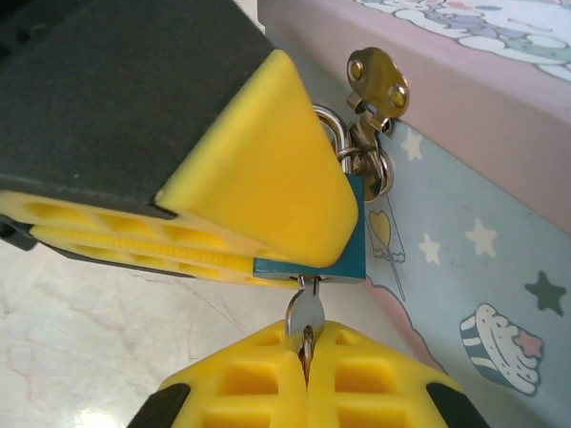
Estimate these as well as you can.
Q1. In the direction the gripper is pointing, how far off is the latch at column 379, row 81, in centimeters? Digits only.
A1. 2.2

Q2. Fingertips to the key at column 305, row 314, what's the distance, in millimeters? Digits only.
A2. 15

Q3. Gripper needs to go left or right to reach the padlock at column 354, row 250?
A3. right

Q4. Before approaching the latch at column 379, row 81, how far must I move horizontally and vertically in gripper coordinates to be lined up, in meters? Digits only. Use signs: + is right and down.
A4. (+0.017, -0.059)

